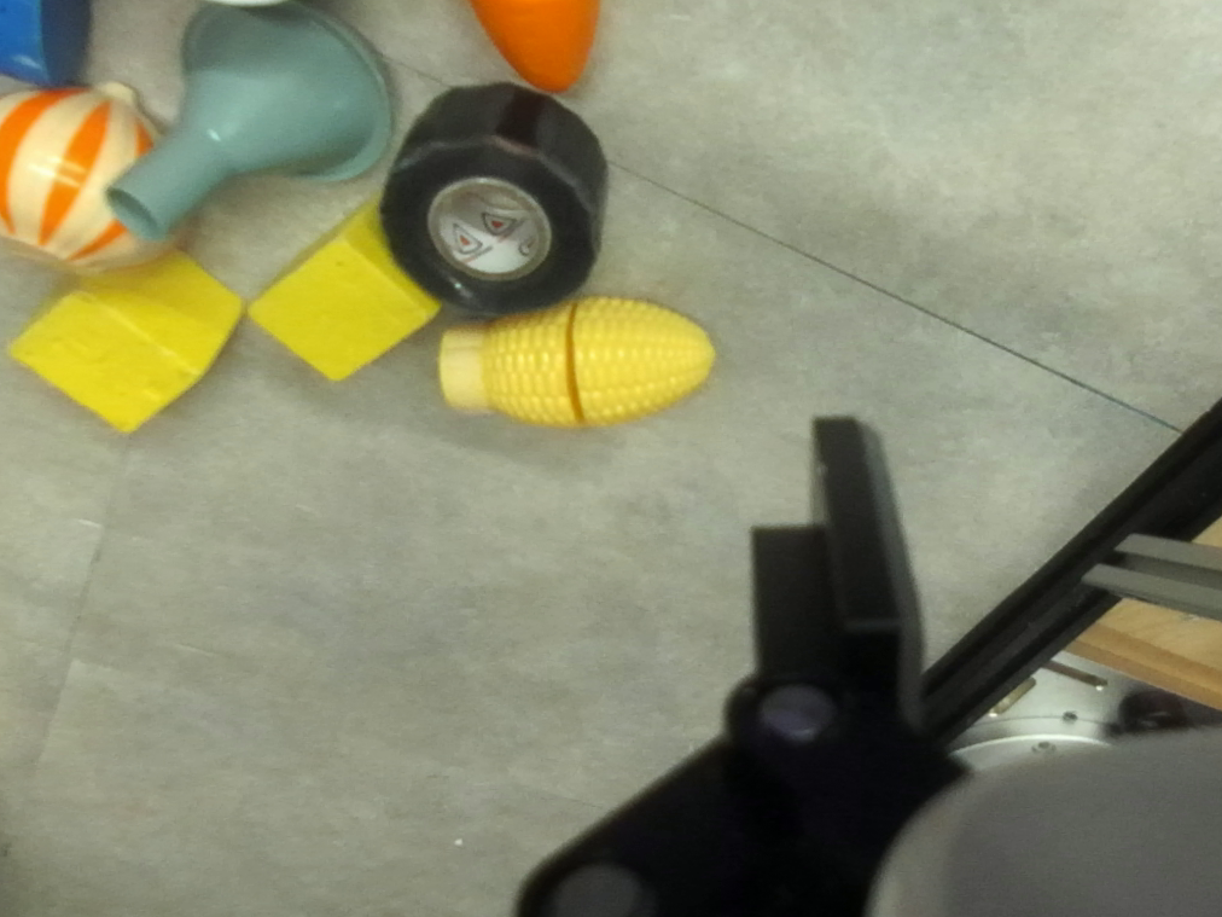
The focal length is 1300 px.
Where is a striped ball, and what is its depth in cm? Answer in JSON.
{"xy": [47, 143], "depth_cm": 30.9}
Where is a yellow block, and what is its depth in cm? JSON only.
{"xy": [128, 338], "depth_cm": 36.7}
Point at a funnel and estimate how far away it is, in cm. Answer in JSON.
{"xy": [289, 111], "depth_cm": 32.3}
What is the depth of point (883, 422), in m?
0.418
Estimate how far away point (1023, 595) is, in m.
0.473
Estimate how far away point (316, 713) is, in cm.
53.7
